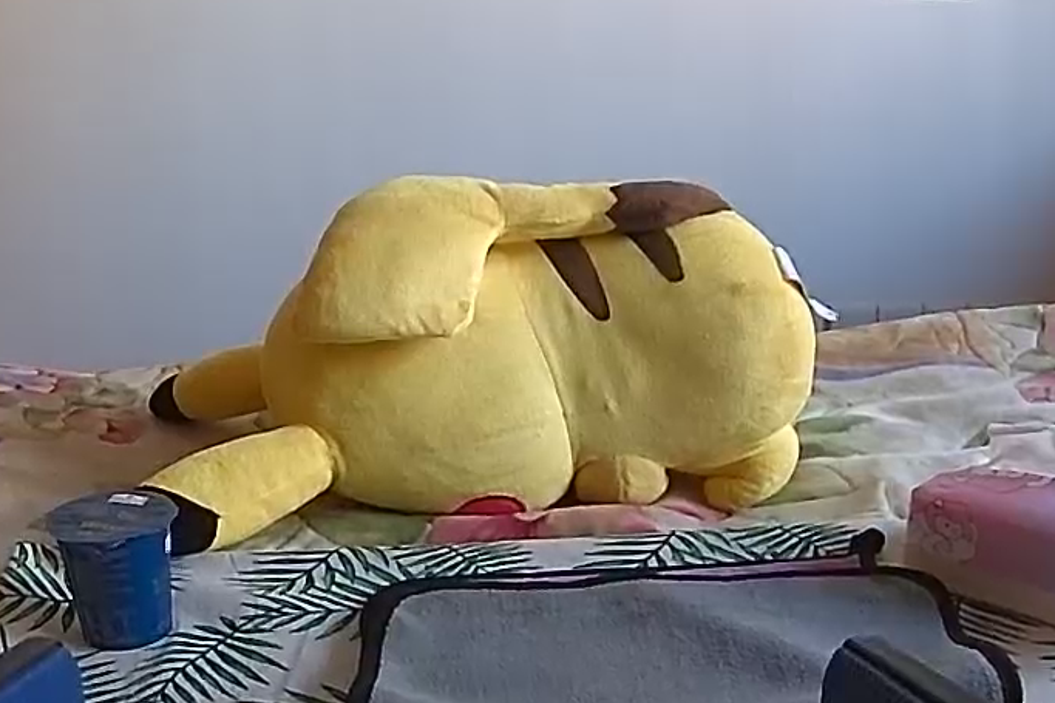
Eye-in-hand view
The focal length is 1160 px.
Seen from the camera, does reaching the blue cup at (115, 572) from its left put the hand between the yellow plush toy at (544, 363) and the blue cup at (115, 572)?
no
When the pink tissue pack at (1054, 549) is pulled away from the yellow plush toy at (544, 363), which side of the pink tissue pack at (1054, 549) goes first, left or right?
right
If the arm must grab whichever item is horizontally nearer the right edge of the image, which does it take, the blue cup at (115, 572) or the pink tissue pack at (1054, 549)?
the pink tissue pack
